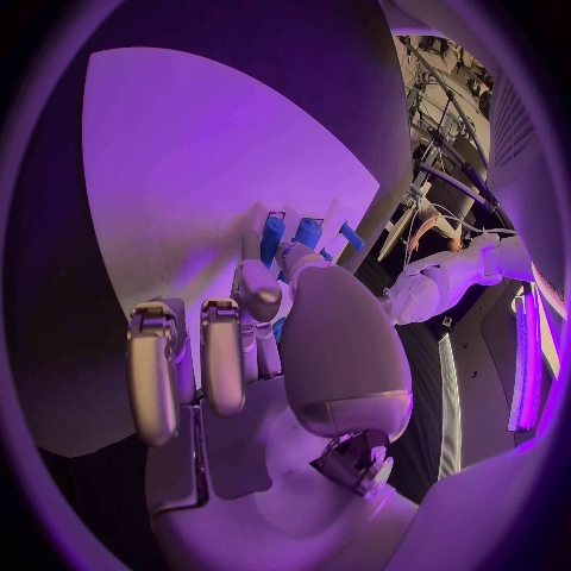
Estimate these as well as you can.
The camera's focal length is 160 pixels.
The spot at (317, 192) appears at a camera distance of 15.7 centimeters.
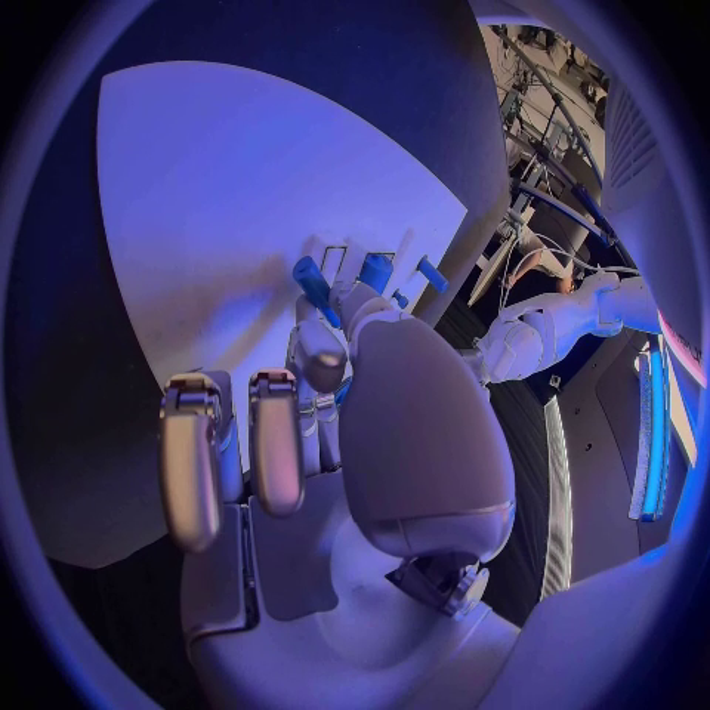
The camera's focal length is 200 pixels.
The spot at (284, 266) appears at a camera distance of 11.8 centimeters.
